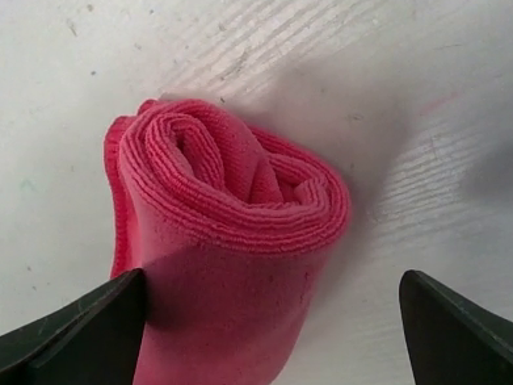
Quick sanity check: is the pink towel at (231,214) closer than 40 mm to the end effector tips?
yes

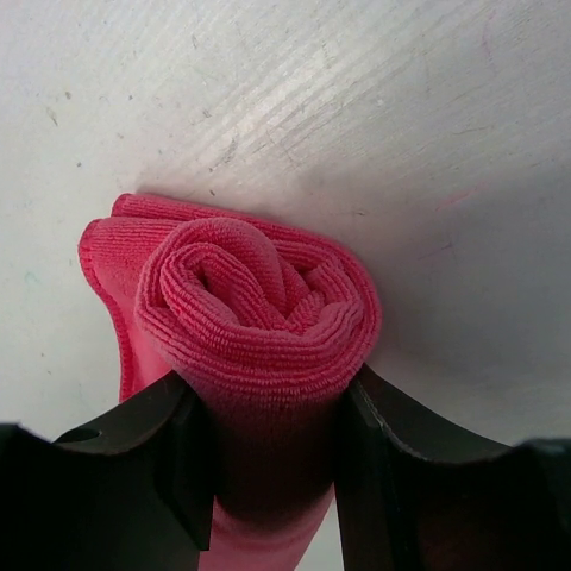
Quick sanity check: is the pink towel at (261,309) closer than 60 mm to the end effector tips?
yes

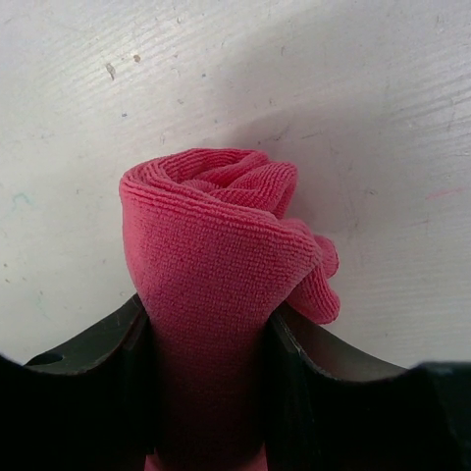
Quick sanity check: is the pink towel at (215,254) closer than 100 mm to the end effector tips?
yes

